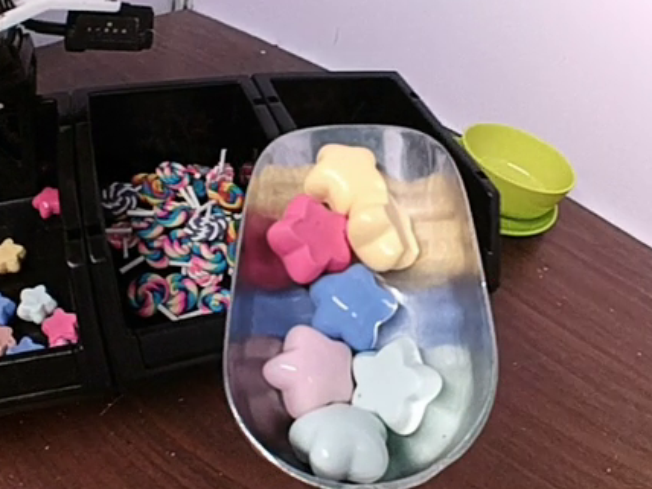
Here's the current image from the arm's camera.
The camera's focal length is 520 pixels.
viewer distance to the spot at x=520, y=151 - 0.48 m
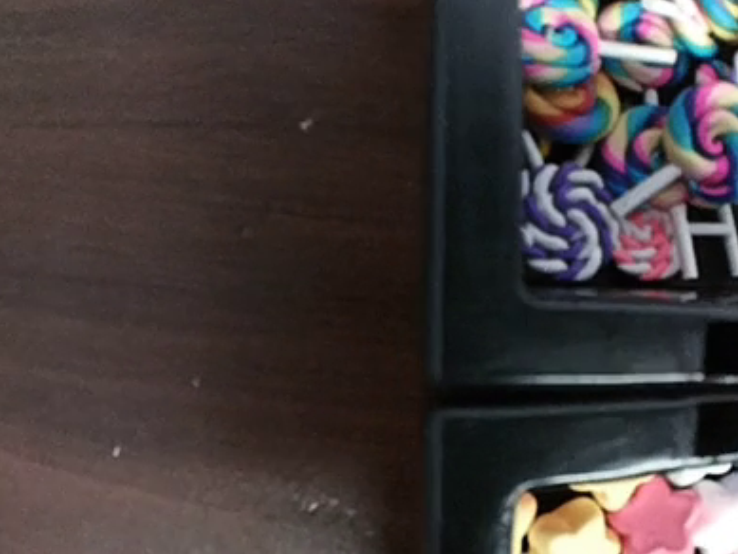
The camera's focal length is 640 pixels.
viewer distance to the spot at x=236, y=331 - 0.14 m
